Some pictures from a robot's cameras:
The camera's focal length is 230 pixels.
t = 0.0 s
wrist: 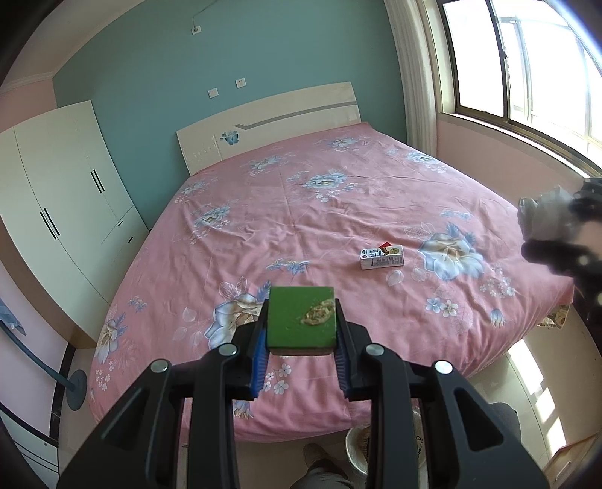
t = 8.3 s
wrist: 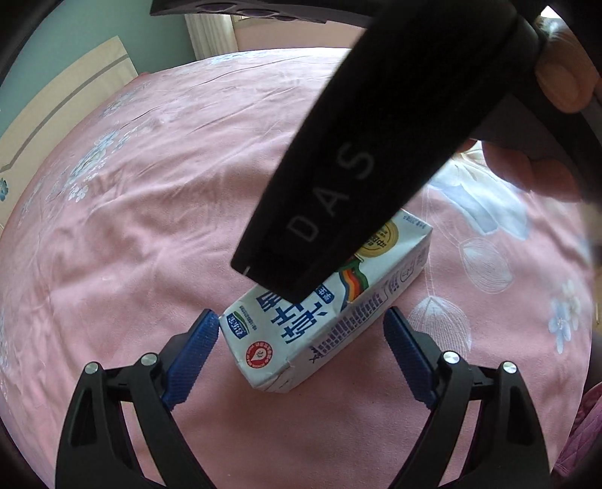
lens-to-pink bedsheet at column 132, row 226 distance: 19.7 cm
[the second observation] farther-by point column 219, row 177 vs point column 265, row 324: 10.7 cm
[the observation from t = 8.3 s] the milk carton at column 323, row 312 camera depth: 9.7 cm
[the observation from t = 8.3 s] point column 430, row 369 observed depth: 6.8 cm
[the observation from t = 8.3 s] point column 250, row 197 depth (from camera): 19.5 cm
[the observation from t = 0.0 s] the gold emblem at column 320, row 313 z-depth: 9.8 cm
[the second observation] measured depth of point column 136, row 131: 34.2 cm
